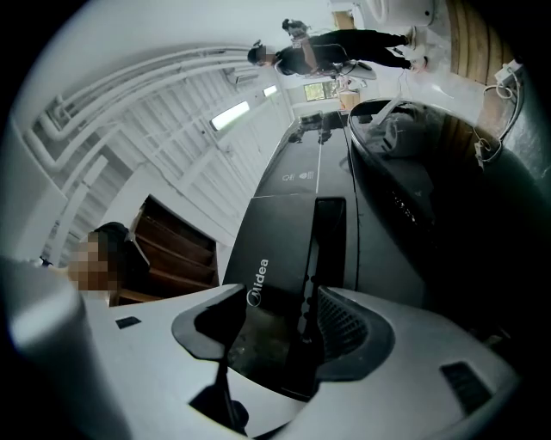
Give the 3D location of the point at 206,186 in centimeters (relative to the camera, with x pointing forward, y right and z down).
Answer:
(200.4, -121.9, -56.7)

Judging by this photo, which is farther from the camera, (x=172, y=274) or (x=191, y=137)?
(x=191, y=137)

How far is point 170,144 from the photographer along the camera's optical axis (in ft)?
4.363

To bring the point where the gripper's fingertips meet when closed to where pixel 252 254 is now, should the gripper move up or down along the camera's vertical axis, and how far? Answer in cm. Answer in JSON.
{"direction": "up", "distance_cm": 2.1}

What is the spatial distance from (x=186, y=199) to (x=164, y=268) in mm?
881

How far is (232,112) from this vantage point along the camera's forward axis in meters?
1.838

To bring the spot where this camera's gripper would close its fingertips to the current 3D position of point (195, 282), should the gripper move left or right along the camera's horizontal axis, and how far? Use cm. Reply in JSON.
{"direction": "left", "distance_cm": 102.0}

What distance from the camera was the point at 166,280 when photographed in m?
1.015

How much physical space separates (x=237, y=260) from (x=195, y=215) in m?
1.862

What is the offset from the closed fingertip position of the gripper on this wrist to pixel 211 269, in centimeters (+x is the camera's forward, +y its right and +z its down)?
(162.6, -98.0, 67.3)

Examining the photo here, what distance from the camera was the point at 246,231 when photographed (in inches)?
5.11

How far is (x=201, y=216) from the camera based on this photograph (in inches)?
67.66

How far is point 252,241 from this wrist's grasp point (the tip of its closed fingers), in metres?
0.040

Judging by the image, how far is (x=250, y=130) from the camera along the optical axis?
2.866m

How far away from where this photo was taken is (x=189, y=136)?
62.13 inches

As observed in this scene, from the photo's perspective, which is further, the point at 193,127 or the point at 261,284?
the point at 193,127

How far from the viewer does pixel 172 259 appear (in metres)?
1.215

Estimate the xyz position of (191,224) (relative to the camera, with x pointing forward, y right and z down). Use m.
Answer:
(1.586, -1.182, 0.060)

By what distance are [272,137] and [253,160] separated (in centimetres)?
152.1

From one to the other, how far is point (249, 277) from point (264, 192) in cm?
9.1

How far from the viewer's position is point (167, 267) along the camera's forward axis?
1.150 metres

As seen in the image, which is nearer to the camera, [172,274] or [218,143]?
[172,274]

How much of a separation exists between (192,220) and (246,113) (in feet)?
8.798

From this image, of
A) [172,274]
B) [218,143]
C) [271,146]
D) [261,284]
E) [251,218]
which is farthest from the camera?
[271,146]

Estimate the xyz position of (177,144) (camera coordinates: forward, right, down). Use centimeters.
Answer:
(143.6, -143.9, -108.5)

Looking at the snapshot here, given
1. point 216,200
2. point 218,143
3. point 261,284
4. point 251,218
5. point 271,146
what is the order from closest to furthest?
1. point 261,284
2. point 251,218
3. point 218,143
4. point 216,200
5. point 271,146

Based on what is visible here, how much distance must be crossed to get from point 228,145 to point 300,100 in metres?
4.413
